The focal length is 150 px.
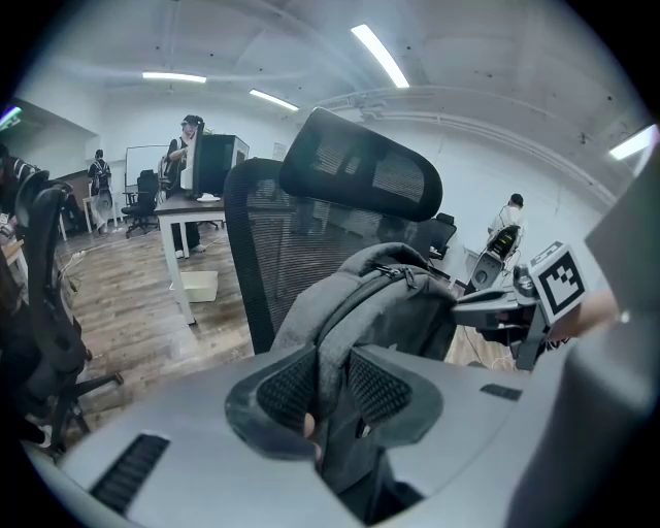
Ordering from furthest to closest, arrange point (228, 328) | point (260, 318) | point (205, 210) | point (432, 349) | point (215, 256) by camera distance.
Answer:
1. point (215, 256)
2. point (228, 328)
3. point (205, 210)
4. point (260, 318)
5. point (432, 349)

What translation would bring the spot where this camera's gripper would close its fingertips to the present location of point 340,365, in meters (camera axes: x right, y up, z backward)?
(-0.001, -0.011, 0.020)

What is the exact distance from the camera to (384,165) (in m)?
0.280

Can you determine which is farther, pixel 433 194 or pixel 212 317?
pixel 212 317

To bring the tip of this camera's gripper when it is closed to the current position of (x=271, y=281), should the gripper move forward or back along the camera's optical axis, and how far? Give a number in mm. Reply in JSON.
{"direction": "forward", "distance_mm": 141}

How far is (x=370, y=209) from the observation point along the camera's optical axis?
12.27 inches

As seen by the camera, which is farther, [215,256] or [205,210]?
[215,256]

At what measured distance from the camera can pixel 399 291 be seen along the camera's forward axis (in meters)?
0.119

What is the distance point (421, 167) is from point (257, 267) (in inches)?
16.06

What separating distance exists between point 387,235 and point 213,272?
1437 millimetres

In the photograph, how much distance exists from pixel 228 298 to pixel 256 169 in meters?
1.257

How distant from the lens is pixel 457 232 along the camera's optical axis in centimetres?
239.1

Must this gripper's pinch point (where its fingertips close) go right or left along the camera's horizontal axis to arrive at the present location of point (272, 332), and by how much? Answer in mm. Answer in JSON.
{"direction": "left", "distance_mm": 109}

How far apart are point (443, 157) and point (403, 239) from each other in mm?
3443

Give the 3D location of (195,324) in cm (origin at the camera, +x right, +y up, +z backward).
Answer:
(-94.1, -41.4, -85.5)

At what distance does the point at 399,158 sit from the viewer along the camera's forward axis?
11.30 inches

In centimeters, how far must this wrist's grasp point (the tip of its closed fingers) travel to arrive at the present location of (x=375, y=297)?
4.0

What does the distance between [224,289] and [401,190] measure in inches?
59.03

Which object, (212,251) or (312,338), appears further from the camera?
(212,251)

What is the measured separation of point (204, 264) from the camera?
148.4 centimetres

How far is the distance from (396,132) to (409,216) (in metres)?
3.892

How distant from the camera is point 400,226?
1.182ft

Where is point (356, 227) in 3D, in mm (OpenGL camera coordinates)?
(54, 77, -307)

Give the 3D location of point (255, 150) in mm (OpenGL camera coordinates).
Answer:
(-2256, 3520, -3830)

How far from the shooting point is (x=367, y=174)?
10.72 inches

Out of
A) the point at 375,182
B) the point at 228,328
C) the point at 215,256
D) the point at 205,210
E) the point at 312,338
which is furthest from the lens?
the point at 215,256

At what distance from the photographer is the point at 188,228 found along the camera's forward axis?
154.5 cm
